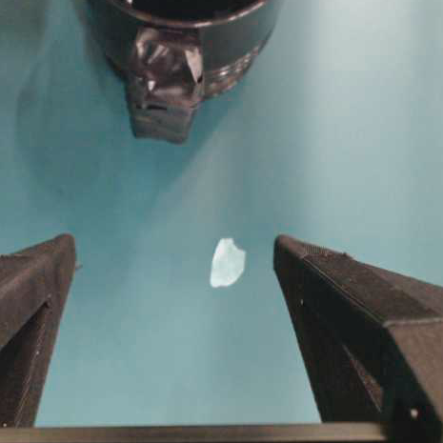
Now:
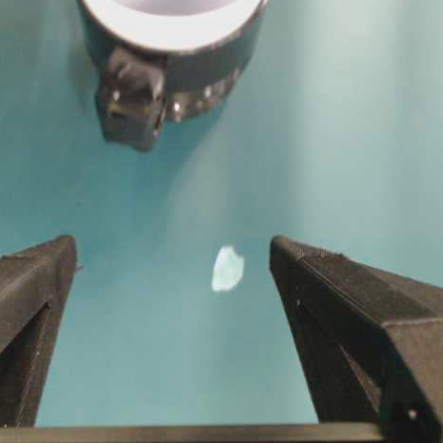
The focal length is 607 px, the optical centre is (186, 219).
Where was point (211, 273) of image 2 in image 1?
[211, 267]
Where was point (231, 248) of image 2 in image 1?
[231, 239]
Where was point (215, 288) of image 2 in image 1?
[215, 283]
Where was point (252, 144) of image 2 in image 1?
[261, 132]
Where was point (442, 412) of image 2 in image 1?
on the gripper
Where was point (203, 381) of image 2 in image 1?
[199, 381]
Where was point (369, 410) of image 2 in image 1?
on the gripper
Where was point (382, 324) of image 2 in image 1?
on the gripper
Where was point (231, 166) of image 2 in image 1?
[237, 154]
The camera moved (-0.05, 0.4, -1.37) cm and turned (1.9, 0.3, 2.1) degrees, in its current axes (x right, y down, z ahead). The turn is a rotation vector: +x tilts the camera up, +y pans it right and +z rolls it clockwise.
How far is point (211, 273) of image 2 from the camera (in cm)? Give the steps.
Same point in image 1: (211, 267)
Lens distortion: small
Corrected for the turn = (211, 267) rotated by (-1.9, -0.3, -2.1) degrees = (210, 286)
Disparity in y = 286 - 273 = 13 px
Pixels from centre = 286 - 219 = 67 px
Depth = (focal length * move down - pixels from centre * move ahead) / disparity = (607 * 0.4 - 67 * (-1.37)) / 13 = (242.8 - (-91.79)) / 13 = 334.59 / 13 = 25.7 cm
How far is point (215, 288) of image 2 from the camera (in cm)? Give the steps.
Same point in image 1: (215, 283)
Lens distortion: small
Corrected for the turn = (215, 283) rotated by (-1.9, -0.3, -2.1) degrees = (215, 302)
Disparity in y = 302 - 288 = 14 px
Pixels from centre = 302 - 219 = 83 px
Depth = (focal length * move down - pixels from centre * move ahead) / disparity = (607 * 0.4 - 83 * (-1.37)) / 14 = (242.8 - (-113.71)) / 14 = 356.51 / 14 = 25.5 cm
